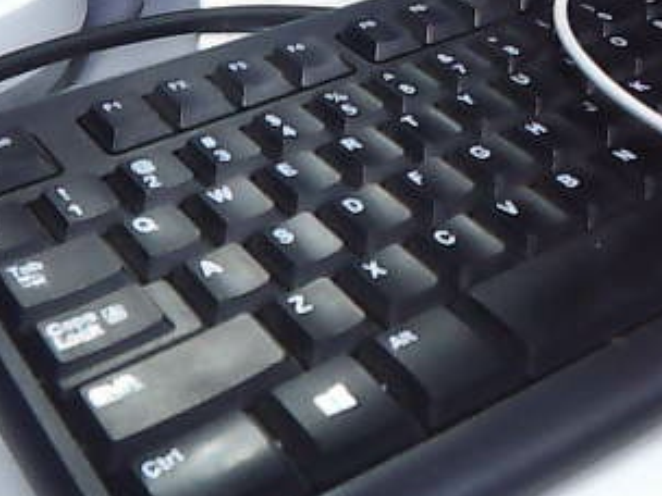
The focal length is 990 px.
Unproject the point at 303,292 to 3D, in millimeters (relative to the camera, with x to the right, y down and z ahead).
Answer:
(-6, 9, 199)

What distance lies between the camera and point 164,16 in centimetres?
33.7

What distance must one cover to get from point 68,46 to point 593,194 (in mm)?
196

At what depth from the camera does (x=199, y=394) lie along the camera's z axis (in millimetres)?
178

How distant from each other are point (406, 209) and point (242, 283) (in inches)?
1.71

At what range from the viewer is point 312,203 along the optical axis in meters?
0.222

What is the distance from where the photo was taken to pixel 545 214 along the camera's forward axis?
0.731 feet

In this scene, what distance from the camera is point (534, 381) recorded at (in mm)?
191

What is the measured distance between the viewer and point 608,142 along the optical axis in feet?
0.808

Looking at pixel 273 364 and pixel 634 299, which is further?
pixel 634 299

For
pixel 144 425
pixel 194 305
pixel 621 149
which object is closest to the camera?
pixel 144 425

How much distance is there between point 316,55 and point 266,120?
0.038m

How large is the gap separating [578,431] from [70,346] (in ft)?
0.313

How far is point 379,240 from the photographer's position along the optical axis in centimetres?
21.4

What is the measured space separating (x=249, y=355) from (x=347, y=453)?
0.027 m

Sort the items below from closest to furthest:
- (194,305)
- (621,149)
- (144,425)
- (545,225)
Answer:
(144,425)
(194,305)
(545,225)
(621,149)

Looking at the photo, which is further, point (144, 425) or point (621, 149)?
point (621, 149)

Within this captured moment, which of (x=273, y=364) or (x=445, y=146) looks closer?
(x=273, y=364)

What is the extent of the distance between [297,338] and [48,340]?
4.7 cm

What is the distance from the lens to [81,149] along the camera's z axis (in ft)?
0.774

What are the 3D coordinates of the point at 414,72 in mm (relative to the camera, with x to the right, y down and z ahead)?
(23, -48, 268)

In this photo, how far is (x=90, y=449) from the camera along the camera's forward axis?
170 mm

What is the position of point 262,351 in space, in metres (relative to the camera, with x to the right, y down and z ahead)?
(-0.013, 0.020, 0.187)
